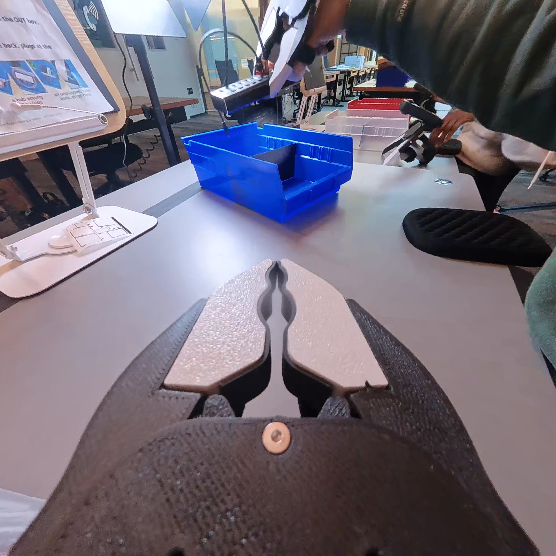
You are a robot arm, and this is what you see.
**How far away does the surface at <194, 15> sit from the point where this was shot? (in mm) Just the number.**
557

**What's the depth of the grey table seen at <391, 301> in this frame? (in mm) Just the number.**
278

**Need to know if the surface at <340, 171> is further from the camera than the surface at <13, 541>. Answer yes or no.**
yes

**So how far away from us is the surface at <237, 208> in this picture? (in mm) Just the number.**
466

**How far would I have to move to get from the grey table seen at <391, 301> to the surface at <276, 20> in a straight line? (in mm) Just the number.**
469

